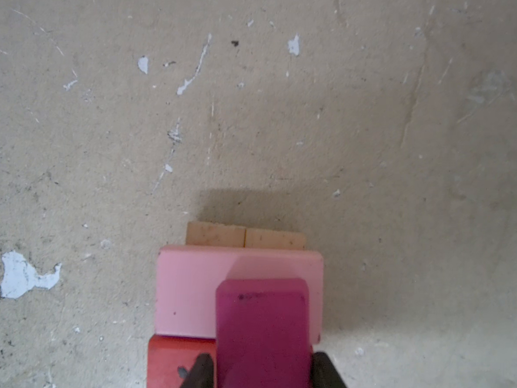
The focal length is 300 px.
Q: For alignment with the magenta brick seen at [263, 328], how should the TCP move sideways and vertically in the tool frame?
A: 0.002 m to the right, then 0.018 m up.
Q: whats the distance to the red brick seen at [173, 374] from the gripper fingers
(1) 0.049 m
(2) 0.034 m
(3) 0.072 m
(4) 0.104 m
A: 2
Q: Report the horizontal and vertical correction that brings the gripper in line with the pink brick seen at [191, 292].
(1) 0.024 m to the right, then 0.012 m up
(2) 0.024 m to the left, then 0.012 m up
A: 2
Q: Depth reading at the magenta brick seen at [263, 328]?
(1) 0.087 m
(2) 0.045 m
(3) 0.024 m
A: 1
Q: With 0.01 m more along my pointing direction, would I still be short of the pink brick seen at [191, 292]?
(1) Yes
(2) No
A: 1
